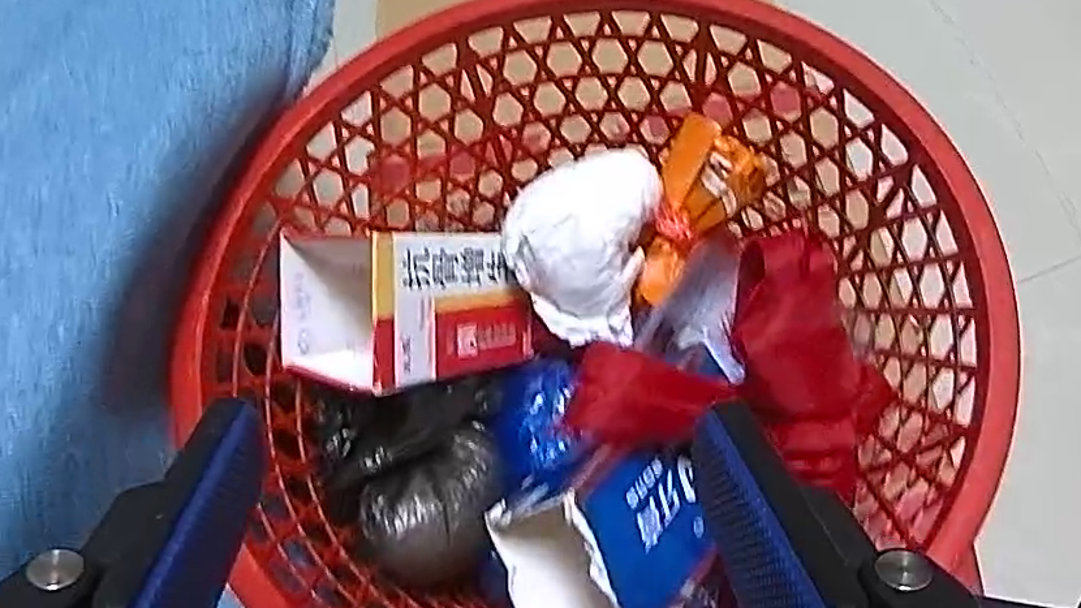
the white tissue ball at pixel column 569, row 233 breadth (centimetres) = 5
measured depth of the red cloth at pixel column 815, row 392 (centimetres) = 19
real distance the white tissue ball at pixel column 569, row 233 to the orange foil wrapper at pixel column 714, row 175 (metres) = 0.06
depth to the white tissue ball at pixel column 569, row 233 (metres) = 0.26
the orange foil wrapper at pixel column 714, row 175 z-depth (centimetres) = 27
